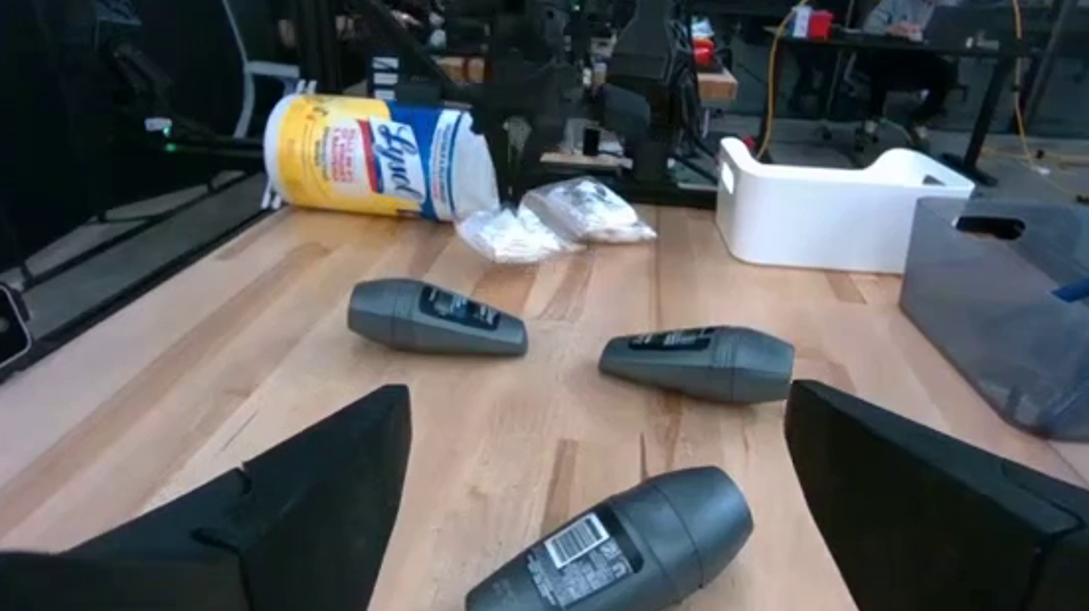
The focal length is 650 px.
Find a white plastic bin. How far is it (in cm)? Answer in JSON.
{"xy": [807, 216], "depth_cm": 53.2}
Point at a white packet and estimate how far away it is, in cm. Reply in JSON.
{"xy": [580, 206], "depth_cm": 57.6}
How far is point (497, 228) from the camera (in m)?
0.542
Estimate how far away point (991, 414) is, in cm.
37.6
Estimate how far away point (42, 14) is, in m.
2.342
